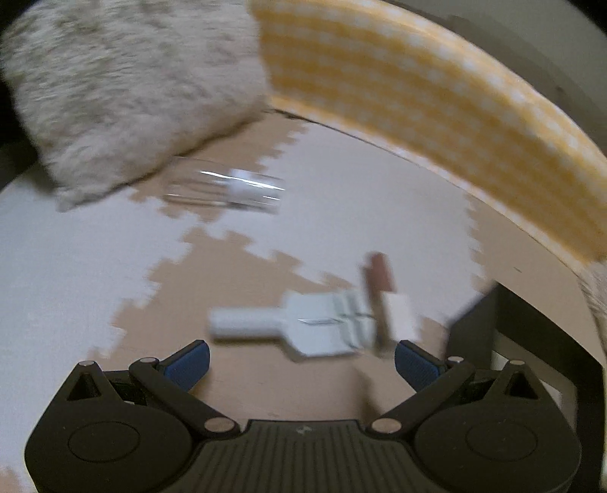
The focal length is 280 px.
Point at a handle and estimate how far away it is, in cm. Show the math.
Position in the image: (226, 322)
Endpoints: (209, 323), (284, 323)
Apparent size = 284 - 209 = 75 px
Real size ≈ 4.8 cm
Depth = focal length * real size / apparent size = 280 * 4.8 / 75 = 17.9 cm
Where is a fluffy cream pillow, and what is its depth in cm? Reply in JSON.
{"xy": [118, 86], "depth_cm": 17.4}
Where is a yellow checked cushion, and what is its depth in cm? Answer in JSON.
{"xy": [367, 69], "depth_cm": 31.1}
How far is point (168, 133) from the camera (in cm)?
24.1
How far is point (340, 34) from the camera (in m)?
0.277
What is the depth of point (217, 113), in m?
0.280
